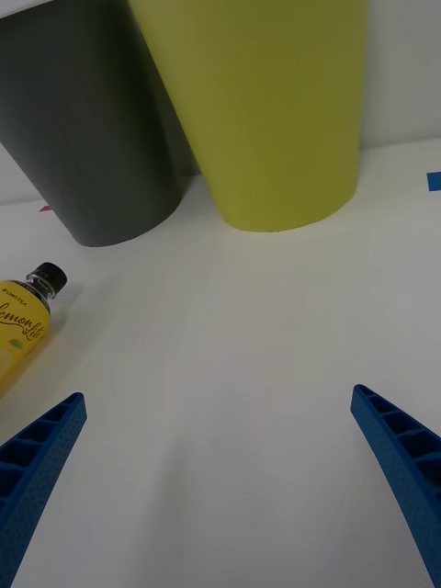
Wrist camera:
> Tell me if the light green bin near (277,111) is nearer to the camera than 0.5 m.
Yes.
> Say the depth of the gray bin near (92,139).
It's about 0.363 m away.
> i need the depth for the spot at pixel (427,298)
About 0.252 m from the camera.
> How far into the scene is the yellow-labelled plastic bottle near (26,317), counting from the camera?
Somewhere near 0.304 m.
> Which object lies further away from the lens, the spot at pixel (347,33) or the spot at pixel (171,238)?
I'd go with the spot at pixel (171,238).
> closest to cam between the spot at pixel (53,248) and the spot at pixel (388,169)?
That's the spot at pixel (388,169).
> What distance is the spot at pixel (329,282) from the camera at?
0.292 m from the camera.
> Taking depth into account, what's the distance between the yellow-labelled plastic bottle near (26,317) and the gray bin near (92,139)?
It's about 0.190 m.
